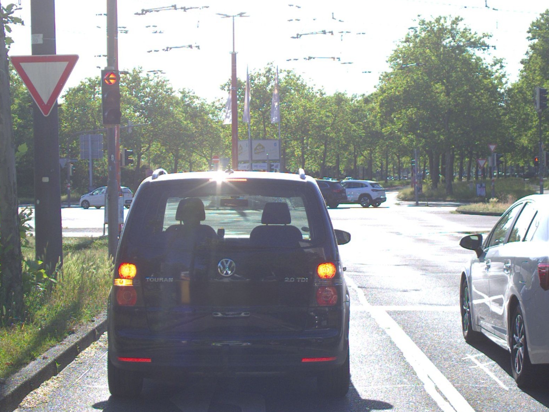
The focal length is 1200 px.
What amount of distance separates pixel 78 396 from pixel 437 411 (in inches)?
105

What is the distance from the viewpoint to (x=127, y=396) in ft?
27.4

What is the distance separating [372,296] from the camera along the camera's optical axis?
16864mm

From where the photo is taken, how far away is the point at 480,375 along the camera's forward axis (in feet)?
31.8

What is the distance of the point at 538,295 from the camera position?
344 inches

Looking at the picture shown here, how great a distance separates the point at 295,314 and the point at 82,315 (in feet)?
15.2

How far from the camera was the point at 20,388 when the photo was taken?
8363 mm

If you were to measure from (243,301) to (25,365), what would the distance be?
2.19m

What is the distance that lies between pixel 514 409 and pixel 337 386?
4.00 ft

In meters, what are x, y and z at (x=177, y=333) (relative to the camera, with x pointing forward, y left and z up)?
(8.07, 0.65, -0.85)

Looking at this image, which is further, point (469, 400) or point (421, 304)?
point (421, 304)

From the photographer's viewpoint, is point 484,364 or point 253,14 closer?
point 484,364

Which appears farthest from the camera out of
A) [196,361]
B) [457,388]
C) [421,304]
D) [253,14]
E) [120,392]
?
[253,14]

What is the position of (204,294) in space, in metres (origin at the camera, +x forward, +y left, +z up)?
(8.01, 0.47, -0.59)

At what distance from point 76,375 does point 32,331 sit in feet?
5.98

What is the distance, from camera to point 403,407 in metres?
8.40

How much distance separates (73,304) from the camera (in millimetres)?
13117

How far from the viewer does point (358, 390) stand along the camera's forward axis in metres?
9.10

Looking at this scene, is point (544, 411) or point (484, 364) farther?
point (484, 364)

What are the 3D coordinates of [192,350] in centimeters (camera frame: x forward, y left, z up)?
(794, 54, -95)

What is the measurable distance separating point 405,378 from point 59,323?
13.1 ft

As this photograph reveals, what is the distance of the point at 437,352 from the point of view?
36.6 ft

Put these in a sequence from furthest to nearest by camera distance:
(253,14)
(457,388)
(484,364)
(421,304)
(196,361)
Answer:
(253,14) > (421,304) > (484,364) > (457,388) > (196,361)
